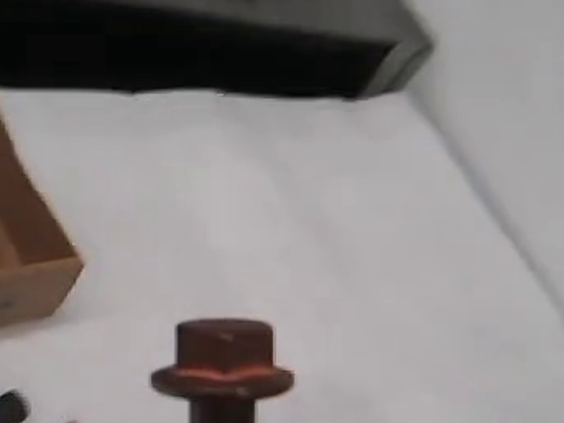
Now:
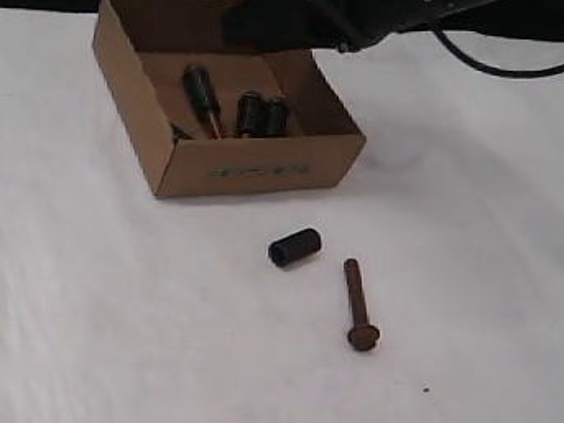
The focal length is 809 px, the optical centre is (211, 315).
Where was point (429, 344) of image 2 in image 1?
out of view
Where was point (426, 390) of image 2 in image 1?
out of view
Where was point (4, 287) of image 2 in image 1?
out of view
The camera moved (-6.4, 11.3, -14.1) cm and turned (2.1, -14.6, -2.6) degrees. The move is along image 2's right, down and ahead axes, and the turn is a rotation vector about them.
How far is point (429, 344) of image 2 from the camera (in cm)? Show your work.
Match in image 1: out of view, so can't triangulate
Estimated depth ≈ 55.8 cm
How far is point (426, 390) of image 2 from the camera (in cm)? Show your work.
Match in image 1: out of view, so can't triangulate
Estimated depth ≈ 53.4 cm
